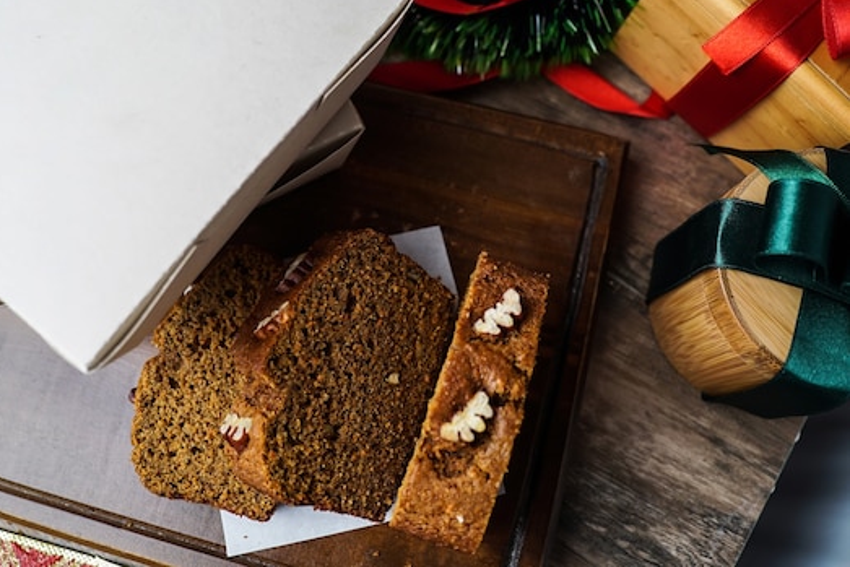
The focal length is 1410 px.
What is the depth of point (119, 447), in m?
0.52
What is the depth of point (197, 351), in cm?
50.1
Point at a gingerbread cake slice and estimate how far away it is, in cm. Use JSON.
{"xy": [475, 408], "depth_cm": 46.1}
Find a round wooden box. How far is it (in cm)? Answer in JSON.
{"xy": [730, 319], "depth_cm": 46.3}
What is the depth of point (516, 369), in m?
0.47
